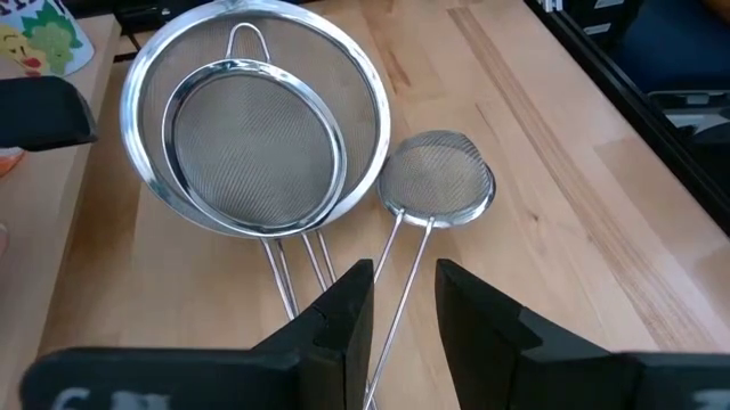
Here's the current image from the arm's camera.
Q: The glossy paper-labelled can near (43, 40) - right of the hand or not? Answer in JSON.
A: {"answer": false}
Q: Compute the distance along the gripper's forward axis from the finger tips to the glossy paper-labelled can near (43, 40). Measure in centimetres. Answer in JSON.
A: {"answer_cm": 22.5}
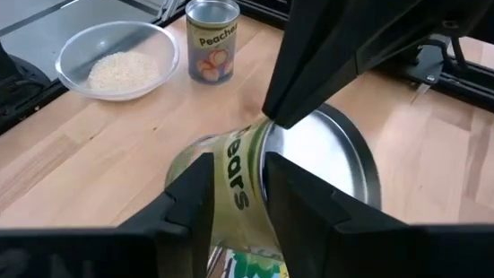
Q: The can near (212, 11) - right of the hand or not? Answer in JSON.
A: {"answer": false}
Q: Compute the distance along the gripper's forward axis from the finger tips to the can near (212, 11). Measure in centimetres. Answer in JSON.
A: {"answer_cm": 29.3}
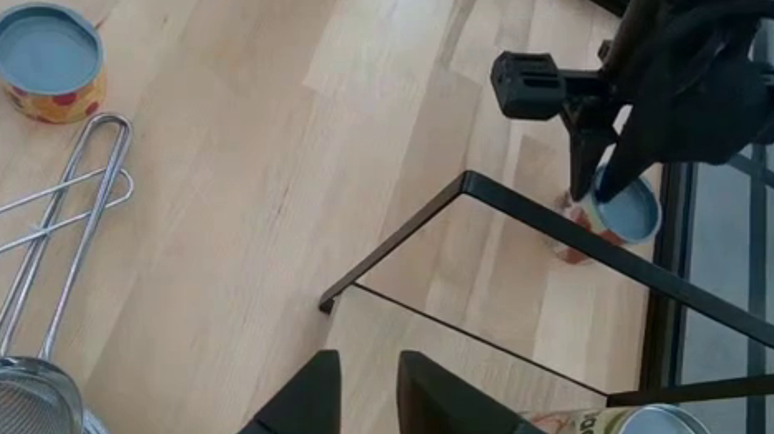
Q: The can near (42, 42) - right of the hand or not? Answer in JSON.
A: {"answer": false}
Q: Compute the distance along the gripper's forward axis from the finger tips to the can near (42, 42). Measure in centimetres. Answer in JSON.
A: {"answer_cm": 26.1}
